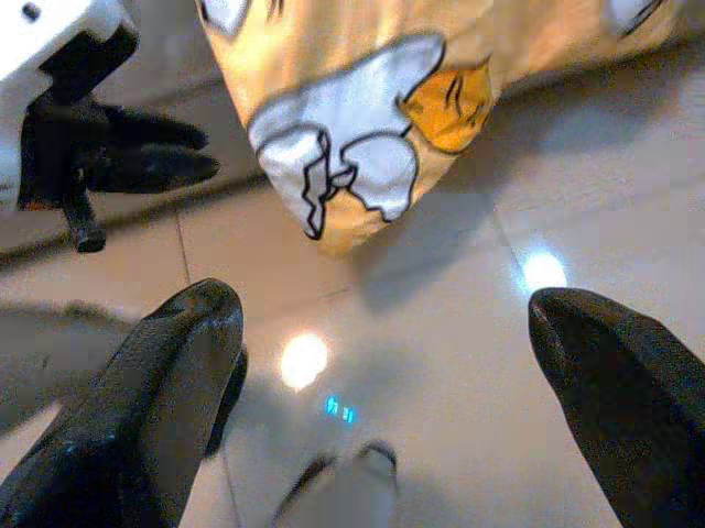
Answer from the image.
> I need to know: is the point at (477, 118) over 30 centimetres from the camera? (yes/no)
Yes.
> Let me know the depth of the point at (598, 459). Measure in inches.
It's roughly 3.2 inches from the lens.
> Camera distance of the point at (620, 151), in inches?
It's 33.0 inches away.
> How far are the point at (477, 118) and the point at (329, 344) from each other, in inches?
Best guess: 15.7 inches.
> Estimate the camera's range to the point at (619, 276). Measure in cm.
Roughly 73.5 centimetres from the viewpoint.
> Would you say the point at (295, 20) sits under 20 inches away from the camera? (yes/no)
Yes.
